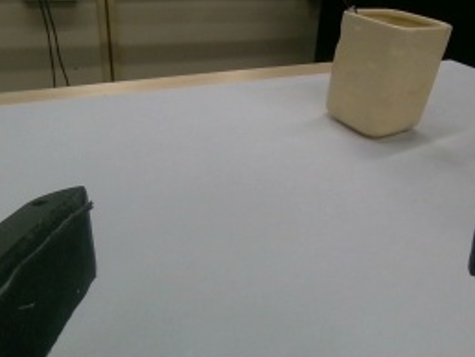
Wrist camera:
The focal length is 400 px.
I'm curious how wide the cream square cup at (391, 46) is. 3.8 in
